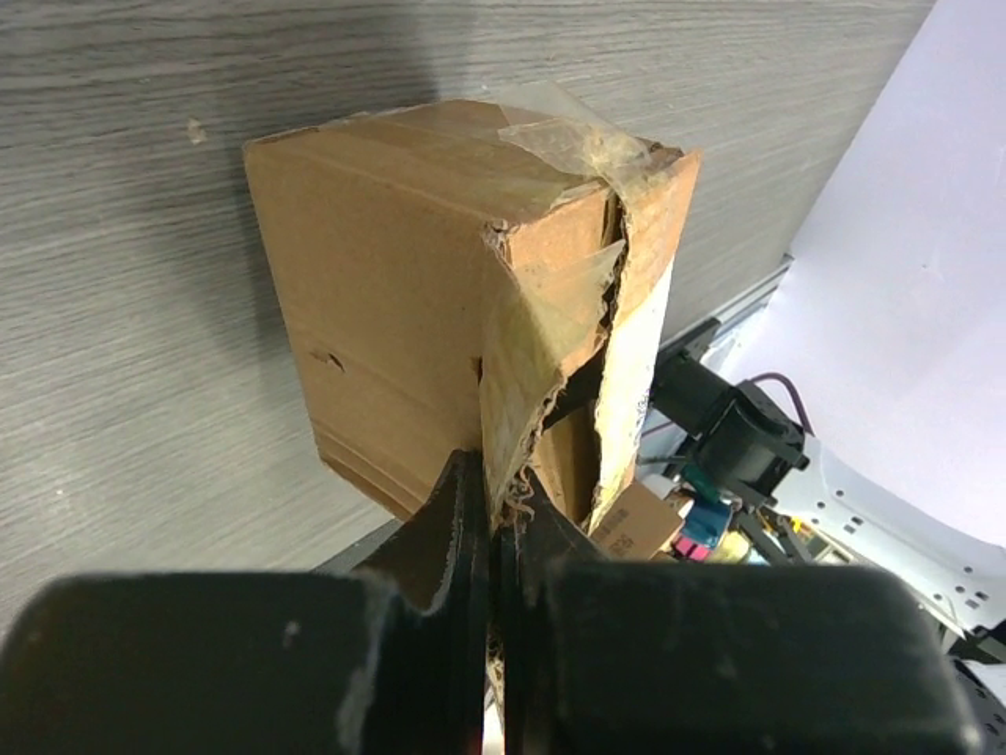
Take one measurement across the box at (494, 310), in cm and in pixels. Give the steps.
Actual size ≈ 10.6 cm
Edge pixels: (282, 307), (662, 313)
Apparent size = sqrt((662 - 282)^2 + (313 - 307)^2) = 380 px
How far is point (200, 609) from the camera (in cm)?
3.2
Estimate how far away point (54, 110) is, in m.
0.127
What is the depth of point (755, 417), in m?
0.548
